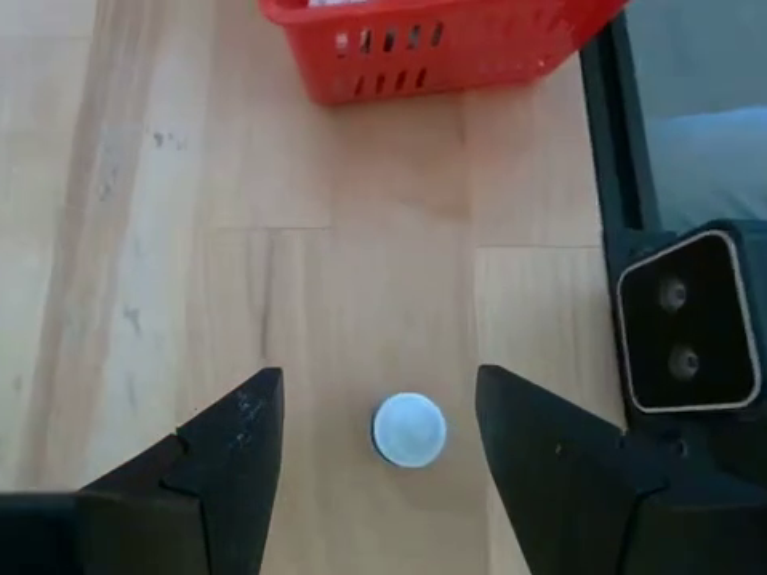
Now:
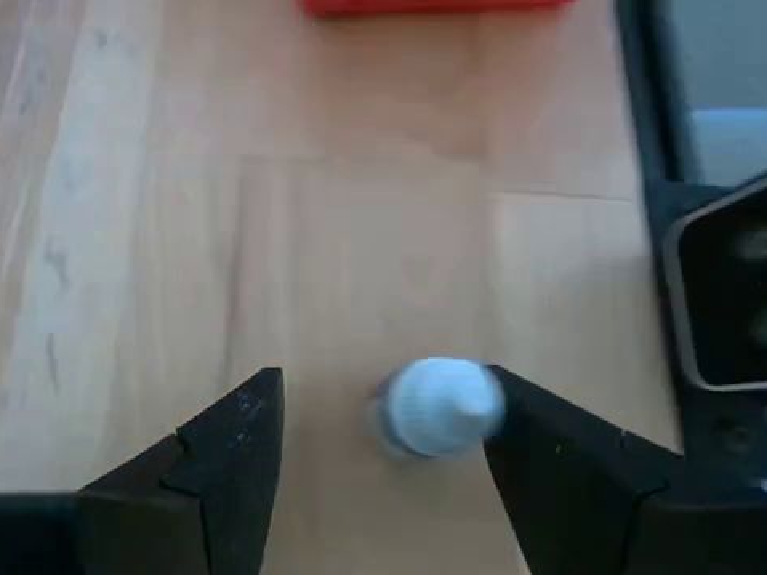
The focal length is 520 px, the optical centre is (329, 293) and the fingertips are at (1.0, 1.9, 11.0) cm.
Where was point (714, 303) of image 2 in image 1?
[646, 340]
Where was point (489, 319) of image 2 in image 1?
[468, 349]
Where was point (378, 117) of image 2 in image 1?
[378, 189]
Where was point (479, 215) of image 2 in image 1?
[462, 266]
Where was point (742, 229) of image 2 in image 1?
[661, 282]
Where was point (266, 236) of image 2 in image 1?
[289, 289]
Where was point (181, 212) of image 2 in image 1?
[223, 273]
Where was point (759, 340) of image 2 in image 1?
[674, 372]
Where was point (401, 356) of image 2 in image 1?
[395, 381]
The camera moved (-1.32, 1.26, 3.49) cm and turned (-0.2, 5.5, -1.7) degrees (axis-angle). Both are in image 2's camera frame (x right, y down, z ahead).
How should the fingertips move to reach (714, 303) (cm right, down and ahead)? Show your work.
In image 1: (646, 340)
Lens distortion: small
Corrected for the turn = (646, 340) rotated by (0.2, -5.5, 1.7) degrees = (580, 344)
Parallax in x = 580 - 714 = -134 px
Pixels from centre = 580 - 329 = 251 px
Depth = (focal length * move right - pixels from centre * move ahead) / parallax = (520 * (-1.32) - 251 * 3.49) / (-134) = (-686.4 - 875.99) / (-134) = -1562.39 / (-134) = 11.7 cm
Right of the camera = (x - centre x) * depth / focal length = (714 - 329) * 11.7 / 520 = 8.7 cm
Down from the camera = (y - centre y) * depth / focal length = (303 - 293) * 11.7 / 520 = 0.2 cm
Offset = (right, down, depth) - fingertips = (8.7, 0.2, 11.7) - (1.0, 1.9, 11.0) = (7.7, -1.7, 0.7) cm
Is that point where the fingertips would close? no
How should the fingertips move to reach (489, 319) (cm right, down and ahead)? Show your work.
In image 1: (468, 349)
Lens distortion: small
Corrected for the turn = (468, 349) rotated by (0.2, -5.5, 1.7) degrees = (414, 349)
Parallax in x = 414 - 489 = -75 px
Pixels from centre = 414 - 329 = 85 px
Depth = (focal length * move right - pixels from centre * move ahead) / parallax = (520 * (-1.32) - 85 * 3.49) / (-75) = (-686.4 - 296.65) / (-75) = -983.05 / (-75) = 13.1 cm
Right of the camera = (x - centre x) * depth / focal length = (489 - 329) * 13.1 / 520 = 4.0 cm
Down from the camera = (y - centre y) * depth / focal length = (319 - 293) * 13.1 / 520 = 0.7 cm
Offset = (right, down, depth) - fingertips = (4.0, 0.7, 13.1) - (1.0, 1.9, 11.0) = (3.0, -1.2, 2.1) cm
Is that point where the fingertips would close? no
